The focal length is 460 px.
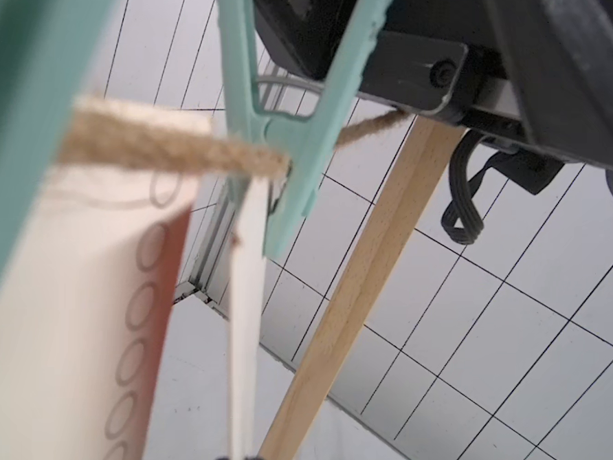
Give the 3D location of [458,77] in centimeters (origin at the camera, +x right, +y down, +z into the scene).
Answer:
(4.1, -4.1, 13.9)

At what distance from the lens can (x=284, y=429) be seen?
368mm

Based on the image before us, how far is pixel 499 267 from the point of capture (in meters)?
0.633

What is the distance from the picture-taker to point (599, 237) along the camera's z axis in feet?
1.930

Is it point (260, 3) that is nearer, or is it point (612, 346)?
point (260, 3)

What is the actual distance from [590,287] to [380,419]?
13.02 inches

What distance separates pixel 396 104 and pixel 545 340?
0.568m

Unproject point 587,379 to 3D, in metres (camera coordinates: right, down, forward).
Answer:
(0.329, 0.168, 0.629)

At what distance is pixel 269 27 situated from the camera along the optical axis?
0.480ft

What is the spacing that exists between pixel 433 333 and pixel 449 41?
586 mm

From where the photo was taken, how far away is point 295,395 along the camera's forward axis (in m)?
0.357

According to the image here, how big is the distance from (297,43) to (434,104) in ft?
0.158

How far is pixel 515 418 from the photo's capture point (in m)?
0.671

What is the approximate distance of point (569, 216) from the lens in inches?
23.35

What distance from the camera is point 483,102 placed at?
0.147m

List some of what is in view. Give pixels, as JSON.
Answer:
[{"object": "string", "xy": [169, 145]}]

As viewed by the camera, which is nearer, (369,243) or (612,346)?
(369,243)
